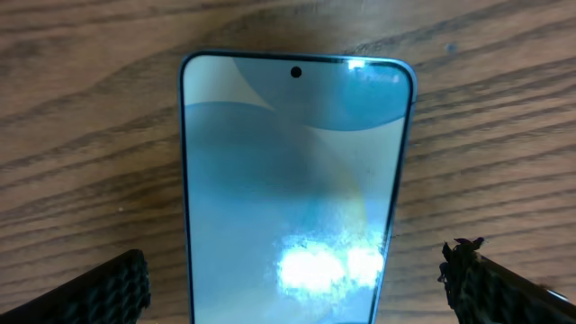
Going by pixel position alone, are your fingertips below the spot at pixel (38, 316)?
no
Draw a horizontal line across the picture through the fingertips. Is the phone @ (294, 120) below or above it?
above
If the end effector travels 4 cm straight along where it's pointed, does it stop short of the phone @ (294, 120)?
no
